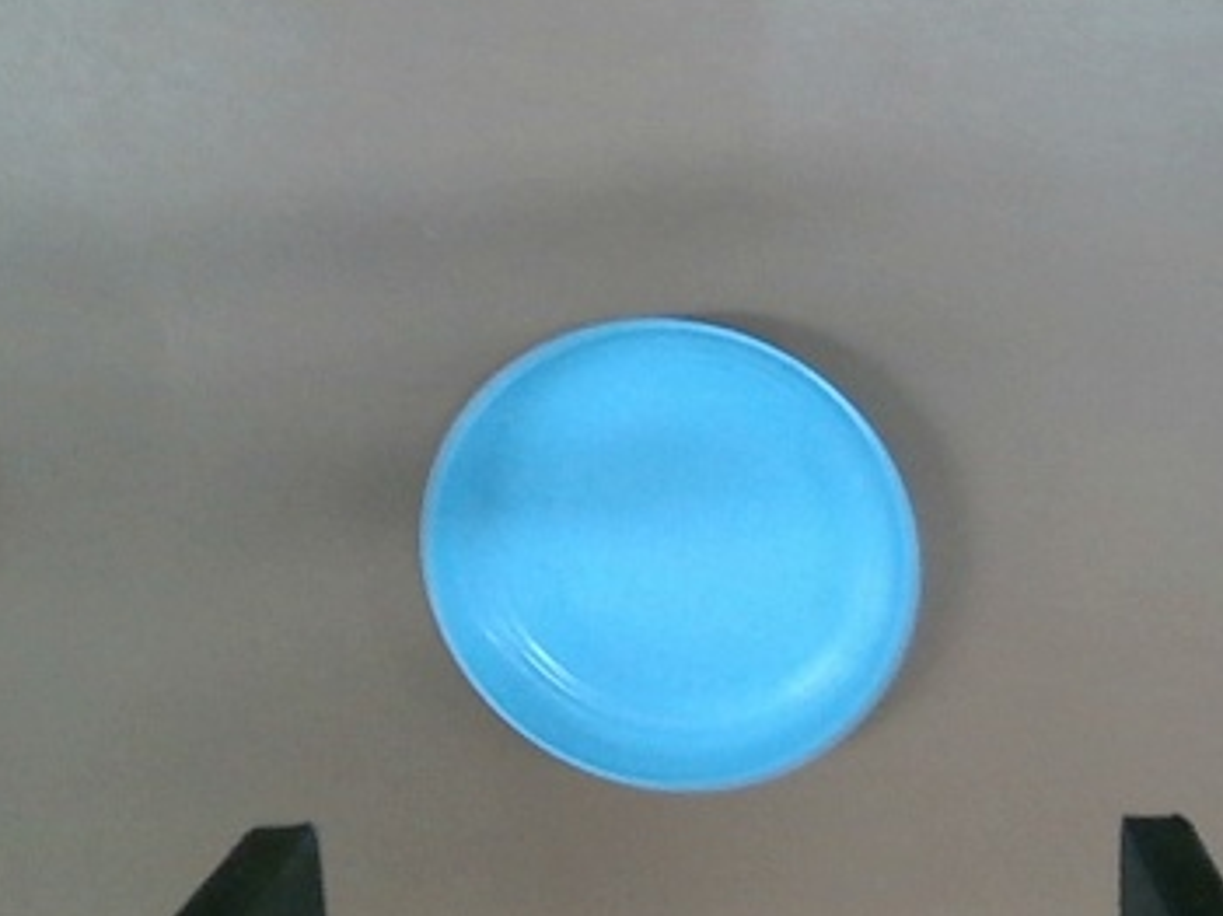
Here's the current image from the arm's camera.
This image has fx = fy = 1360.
The round blue plate located at (669, 519) has a width of 198 millimetres.
The estimated depth of the round blue plate located at (669, 519) from the camera is 553 millimetres.
